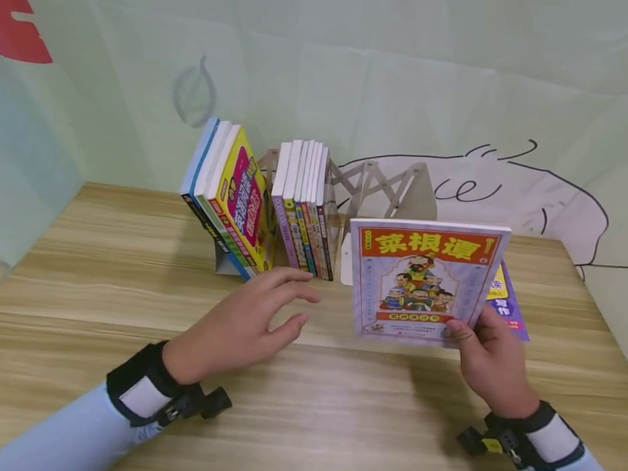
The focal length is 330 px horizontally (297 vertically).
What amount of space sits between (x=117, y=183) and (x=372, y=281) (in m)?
0.531

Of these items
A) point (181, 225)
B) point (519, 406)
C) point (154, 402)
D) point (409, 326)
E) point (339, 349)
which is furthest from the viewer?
point (181, 225)

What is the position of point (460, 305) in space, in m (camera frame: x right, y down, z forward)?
(0.172, 0.091, 0.385)

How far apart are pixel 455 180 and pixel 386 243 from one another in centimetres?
33.3

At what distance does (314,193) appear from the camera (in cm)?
42.2

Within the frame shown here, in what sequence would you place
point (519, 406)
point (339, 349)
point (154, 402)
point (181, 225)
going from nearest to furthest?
point (154, 402)
point (519, 406)
point (339, 349)
point (181, 225)

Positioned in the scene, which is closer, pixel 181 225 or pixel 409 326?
pixel 409 326

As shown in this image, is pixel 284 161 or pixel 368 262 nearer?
pixel 368 262

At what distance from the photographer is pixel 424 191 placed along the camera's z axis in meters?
0.527

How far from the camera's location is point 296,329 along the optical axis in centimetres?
34.1

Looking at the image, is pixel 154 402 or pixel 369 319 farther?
pixel 369 319

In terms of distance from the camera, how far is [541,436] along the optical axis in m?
0.334

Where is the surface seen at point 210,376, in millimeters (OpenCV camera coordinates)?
(-141, 215, 443)

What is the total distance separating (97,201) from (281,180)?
403 mm

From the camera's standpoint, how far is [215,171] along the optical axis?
1.283 feet

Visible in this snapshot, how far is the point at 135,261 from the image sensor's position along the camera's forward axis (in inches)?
21.06

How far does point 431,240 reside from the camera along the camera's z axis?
0.326 m

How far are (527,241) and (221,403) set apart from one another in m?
0.661

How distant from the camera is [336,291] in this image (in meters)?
0.570

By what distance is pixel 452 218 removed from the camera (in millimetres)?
682

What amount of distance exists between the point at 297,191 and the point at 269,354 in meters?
0.215

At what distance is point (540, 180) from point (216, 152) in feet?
1.825

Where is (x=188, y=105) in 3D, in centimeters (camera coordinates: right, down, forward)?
(-19.3, -22.1, 49.5)
